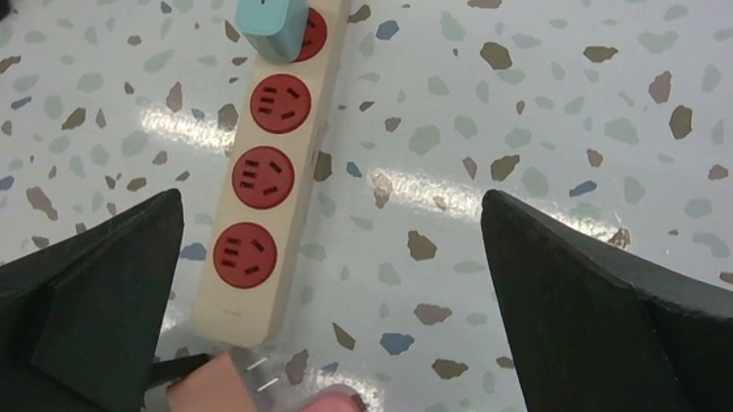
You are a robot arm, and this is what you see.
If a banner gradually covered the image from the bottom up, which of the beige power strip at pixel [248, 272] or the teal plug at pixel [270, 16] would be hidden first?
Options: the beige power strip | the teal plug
the beige power strip
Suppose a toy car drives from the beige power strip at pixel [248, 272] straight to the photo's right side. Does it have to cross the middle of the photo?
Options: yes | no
yes
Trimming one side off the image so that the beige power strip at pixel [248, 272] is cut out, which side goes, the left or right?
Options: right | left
left
